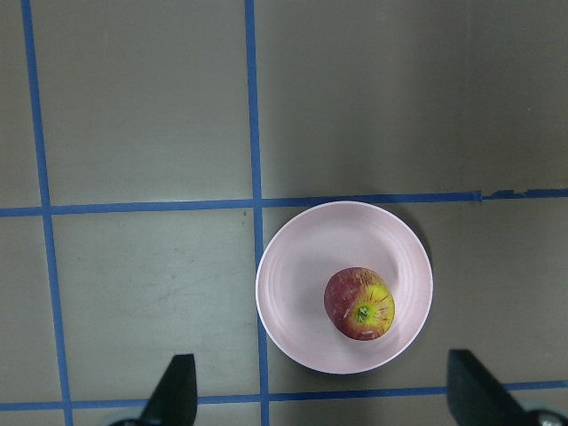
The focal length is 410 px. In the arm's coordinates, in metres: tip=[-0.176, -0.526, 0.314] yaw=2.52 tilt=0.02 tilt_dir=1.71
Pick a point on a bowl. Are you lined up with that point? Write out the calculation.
Bowl: pixel (334, 237)
Where the gripper would land: (293, 233)
Error right in the image ≈ 0.047 m
Error up in the image ≈ -0.007 m
Image right, in the arm's axes = (cos(yaw), sin(yaw)) = (cos(2.52), sin(2.52)) = (-0.813, 0.582)
Image up, in the arm's axes = (-sin(yaw), cos(yaw)) = (-0.582, -0.813)
Move = error right · image right + error up · image up = 0.047 · (-0.813, 0.582) + (-0.007) · (-0.582, -0.813) = (-0.034, 0.033) m
Goal = tip + move = (-0.176, -0.526) + (-0.034, 0.033) = (-0.210, -0.493) m
Length of the move = √((-0.034)² + 0.033²) = 0.047 m
Lined up (within 0.02 m)? 0.047 ≥ 0.02, so no
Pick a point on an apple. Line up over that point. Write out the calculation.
Apple: pixel (358, 297)
Where the gripper would land: (293, 233)
Error right in the image ≈ 0.063 m
Error up in the image ≈ -0.057 m
Image right, in the arm's axes = (cos(yaw), sin(yaw)) = (cos(2.52), sin(2.52)) = (-0.813, 0.582)
Image up, in the arm's axes = (-sin(yaw), cos(yaw)) = (-0.582, -0.813)
Move = error right · image right + error up · image up = 0.063 · (-0.813, 0.582) + (-0.057) · (-0.582, -0.813) = (-0.018, 0.083) m
Goal = tip + move = (-0.176, -0.526) + (-0.018, 0.083) = (-0.194, -0.443) m
Length of the move = √((-0.018)² + 0.083²) = 0.085 m
Lined up already (within 0.02 m)? 0.085 ≥ 0.02, so no
